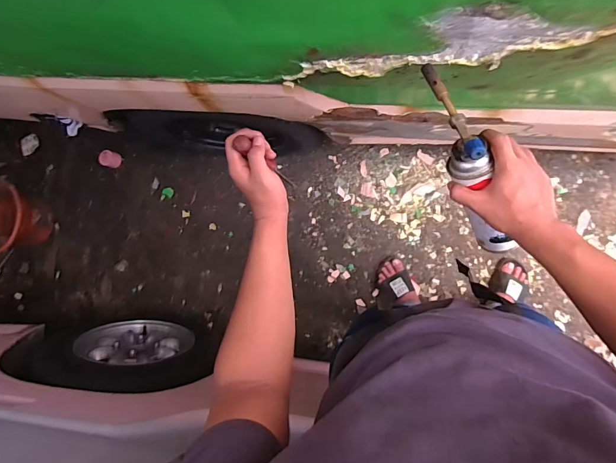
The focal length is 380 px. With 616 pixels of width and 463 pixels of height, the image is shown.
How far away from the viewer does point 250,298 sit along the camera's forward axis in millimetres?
466

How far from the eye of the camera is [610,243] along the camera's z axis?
120.9 cm

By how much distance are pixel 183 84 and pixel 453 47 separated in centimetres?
43.3

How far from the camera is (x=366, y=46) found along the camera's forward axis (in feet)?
1.544

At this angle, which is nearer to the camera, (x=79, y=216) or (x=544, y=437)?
(x=544, y=437)

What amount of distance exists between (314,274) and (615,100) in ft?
3.483

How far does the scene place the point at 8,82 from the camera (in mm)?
674

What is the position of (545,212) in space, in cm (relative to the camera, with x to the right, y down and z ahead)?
(27.1, -2.4, 44.9)

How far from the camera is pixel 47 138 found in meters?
1.441

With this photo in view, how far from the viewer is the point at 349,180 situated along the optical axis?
1.313 meters

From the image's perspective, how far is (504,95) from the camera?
1191mm

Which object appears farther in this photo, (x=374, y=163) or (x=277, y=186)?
(x=374, y=163)

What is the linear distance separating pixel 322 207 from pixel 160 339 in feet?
2.188

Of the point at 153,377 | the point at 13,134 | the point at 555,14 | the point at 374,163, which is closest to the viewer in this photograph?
the point at 555,14

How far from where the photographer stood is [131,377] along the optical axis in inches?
41.38

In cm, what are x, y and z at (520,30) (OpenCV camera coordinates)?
(23.8, -22.7, 42.2)

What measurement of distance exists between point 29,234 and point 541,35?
1.586 m

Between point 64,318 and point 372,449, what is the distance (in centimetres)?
148.8

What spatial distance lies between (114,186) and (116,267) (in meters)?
0.307

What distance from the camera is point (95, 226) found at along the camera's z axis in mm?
1428

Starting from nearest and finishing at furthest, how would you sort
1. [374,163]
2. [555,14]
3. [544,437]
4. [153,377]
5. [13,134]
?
[544,437] < [555,14] < [153,377] < [374,163] < [13,134]

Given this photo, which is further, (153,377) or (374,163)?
(374,163)

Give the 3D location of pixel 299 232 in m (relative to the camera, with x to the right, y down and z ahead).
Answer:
(-0.033, -0.001, 1.325)
